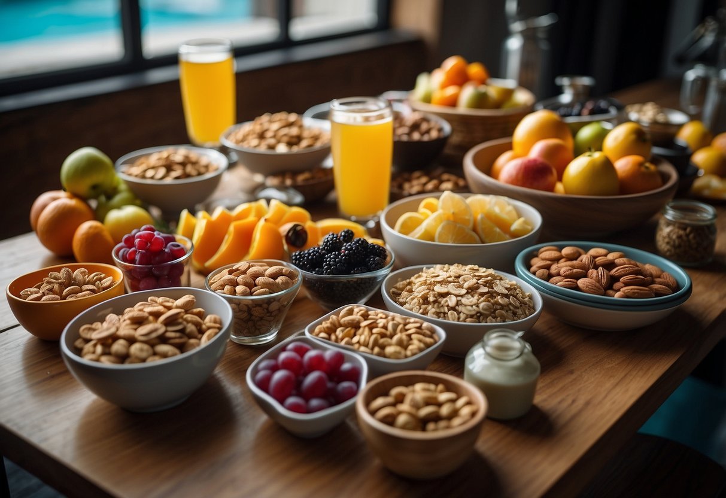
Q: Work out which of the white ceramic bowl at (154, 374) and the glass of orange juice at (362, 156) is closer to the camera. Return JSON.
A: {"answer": "white ceramic bowl"}
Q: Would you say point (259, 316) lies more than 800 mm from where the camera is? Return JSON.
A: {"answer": true}
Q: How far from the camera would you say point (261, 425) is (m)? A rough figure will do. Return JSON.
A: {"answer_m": 0.90}
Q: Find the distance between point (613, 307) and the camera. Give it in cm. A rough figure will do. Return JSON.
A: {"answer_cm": 101}
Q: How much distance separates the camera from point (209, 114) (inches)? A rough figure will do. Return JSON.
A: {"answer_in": 60}
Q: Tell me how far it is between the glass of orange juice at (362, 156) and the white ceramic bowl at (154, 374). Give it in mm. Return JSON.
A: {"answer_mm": 481}
